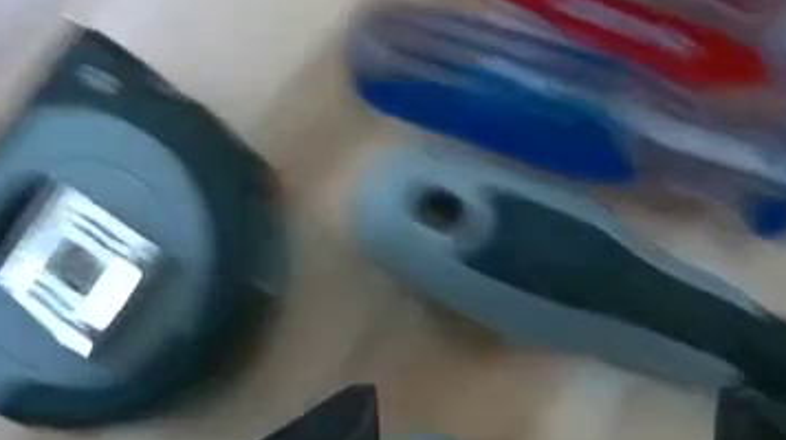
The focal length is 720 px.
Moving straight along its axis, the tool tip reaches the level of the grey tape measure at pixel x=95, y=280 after 14 mm.
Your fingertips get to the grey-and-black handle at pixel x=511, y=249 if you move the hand 6 mm left, 21 mm up and 19 mm forward.
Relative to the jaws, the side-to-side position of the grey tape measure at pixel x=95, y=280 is 75 mm left.
